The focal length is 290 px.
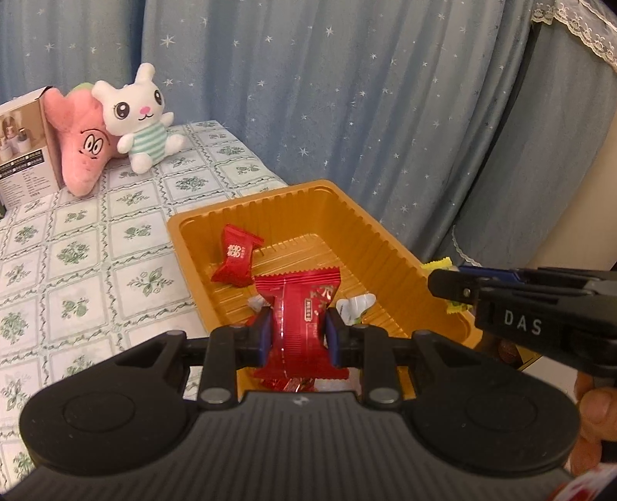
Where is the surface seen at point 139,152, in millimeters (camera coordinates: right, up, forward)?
(-272, 154, 416)

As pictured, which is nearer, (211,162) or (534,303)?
(534,303)

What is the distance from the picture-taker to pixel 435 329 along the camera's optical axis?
262 mm

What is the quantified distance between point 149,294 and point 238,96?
60.7 cm

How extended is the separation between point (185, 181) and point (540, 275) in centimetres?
47.4

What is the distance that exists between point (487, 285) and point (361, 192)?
1.014 metres

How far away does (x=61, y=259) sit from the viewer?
0.283 meters

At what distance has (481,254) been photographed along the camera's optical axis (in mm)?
987

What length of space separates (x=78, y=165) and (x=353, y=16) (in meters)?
0.720

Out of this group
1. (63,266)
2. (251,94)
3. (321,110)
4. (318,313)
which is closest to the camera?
(318,313)

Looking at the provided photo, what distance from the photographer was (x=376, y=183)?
1.085m

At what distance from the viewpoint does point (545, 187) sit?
0.694 m

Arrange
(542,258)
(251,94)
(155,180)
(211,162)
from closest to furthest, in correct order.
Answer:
(155,180) → (211,162) → (251,94) → (542,258)

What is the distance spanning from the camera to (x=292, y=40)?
0.614m

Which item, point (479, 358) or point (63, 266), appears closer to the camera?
point (479, 358)

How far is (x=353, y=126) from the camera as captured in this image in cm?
86.1

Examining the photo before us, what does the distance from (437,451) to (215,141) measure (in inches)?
24.34

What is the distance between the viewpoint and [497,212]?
872 mm

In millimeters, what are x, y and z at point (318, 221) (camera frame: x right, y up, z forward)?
(24, 30, 382)

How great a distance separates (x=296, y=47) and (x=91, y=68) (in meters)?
0.514

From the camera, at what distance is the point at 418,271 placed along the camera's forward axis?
27.6cm

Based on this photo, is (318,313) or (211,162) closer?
(318,313)

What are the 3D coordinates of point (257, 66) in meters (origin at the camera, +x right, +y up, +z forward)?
(-0.112, 0.462, 0.645)
